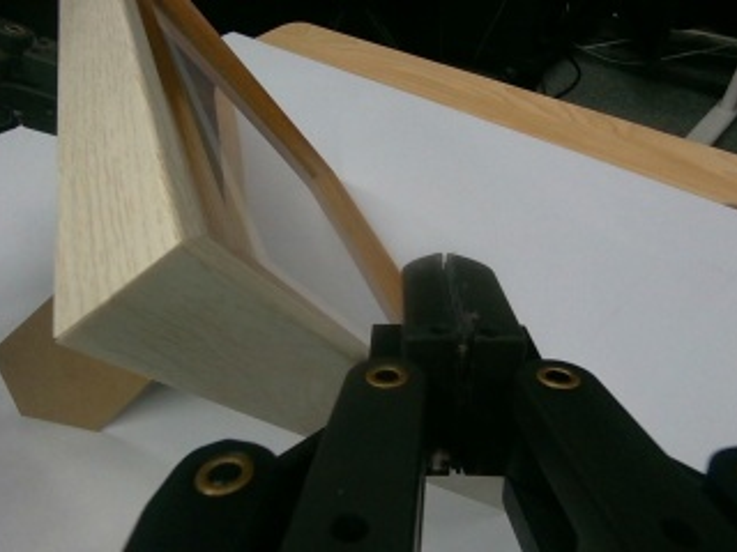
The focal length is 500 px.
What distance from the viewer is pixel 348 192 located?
1.197ft

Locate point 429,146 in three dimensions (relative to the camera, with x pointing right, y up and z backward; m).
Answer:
(0.049, 0.103, -0.394)

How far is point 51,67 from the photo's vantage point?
15.5 centimetres

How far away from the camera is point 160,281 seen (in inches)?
2.46

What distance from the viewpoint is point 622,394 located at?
9.30 inches

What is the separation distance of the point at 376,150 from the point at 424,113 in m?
0.066

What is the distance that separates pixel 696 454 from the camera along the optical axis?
0.700 ft

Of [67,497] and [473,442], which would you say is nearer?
[473,442]

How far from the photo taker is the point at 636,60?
172.2 centimetres

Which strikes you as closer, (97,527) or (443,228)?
(97,527)

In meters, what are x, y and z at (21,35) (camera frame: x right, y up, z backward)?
(-0.108, 0.075, -0.160)

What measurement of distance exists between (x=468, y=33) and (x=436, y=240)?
1.402m

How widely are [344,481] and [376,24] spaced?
1607mm

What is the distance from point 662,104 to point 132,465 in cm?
179.5

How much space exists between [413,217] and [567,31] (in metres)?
1.770

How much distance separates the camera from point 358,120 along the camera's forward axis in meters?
0.431

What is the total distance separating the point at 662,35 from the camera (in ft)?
4.985

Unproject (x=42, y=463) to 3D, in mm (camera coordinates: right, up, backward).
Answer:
(-156, -90, -247)

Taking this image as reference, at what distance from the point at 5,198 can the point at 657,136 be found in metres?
0.530

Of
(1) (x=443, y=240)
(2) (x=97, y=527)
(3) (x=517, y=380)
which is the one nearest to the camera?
(3) (x=517, y=380)

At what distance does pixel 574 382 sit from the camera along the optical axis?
68 mm

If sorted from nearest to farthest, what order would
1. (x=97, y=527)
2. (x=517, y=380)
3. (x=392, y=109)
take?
(x=517, y=380), (x=97, y=527), (x=392, y=109)

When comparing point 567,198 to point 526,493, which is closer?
point 526,493
